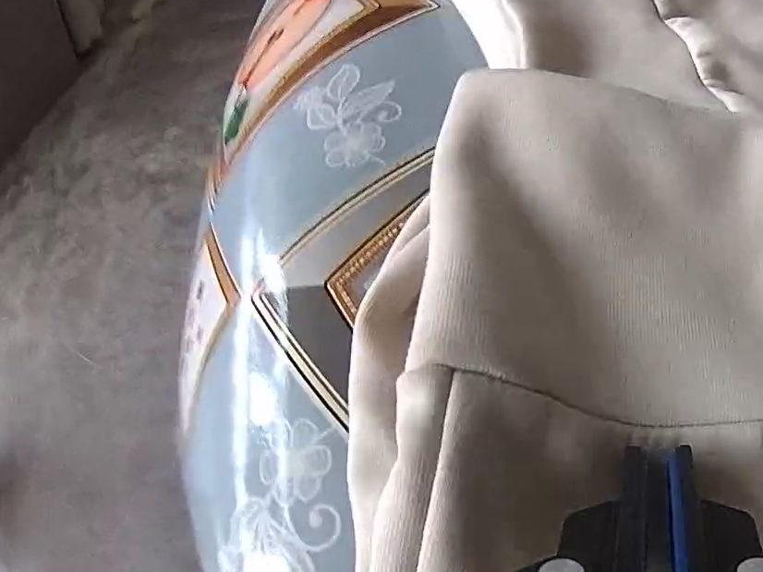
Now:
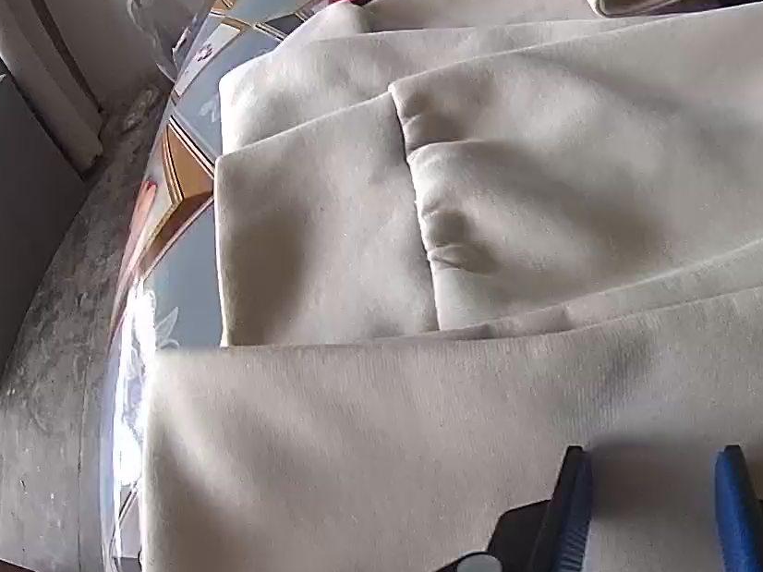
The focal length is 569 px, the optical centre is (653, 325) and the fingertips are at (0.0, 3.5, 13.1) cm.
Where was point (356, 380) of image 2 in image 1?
[709, 128]
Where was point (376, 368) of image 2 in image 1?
[725, 123]
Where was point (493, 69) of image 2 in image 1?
out of view
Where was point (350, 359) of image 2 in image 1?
[697, 115]
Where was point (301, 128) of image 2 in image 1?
out of view
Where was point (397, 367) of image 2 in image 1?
[735, 128]
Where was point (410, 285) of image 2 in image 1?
[701, 93]
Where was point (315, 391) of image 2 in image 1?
[673, 127]
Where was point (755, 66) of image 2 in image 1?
out of view
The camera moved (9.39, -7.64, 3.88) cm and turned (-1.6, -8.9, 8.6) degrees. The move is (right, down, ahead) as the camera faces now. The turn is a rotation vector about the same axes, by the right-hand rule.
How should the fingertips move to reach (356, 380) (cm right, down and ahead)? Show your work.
In image 1: (709, 128)
Lens distortion: too large to triangulate
Depth ≈ 11.3 cm
Right of the camera ≈ -6.6 cm
Down from the camera ≈ 1.2 cm
From the fingertips = (right, down, depth) − fingertips = (-6.6, 1.2, 11.3) − (0.0, 3.5, 13.1) = (-6.6, -2.3, -1.8) cm
Is that point where the fingertips would close? no
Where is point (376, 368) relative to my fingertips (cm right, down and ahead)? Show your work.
In image 1: (725, 123)
Lens distortion: large, but it has little effect on this depth
With the camera's turn undone = (725, 123) rotated by (1.6, 8.9, -8.6) degrees = (784, 83)
Disparity in x = 784 − 376 = 408 px
Pixels from centre = 784 − 653 = 131 px
Depth = (focal length × move right − pixels from centre × move ahead) ÷ disparity = (569 × 9.39 − 131 × 3.88) ÷ 408 = (5342.91 − 508.28) ÷ 408 = 4834.63 ÷ 408 = 11.8 cm
Right of the camera ≈ -6.3 cm
Down from the camera ≈ 1.0 cm
From the fingertips = (right, down, depth) − fingertips = (-6.3, 1.0, 11.8) − (0.0, 3.5, 13.1) = (-6.3, -2.5, -1.3) cm
Is that point where the fingertips would close? no
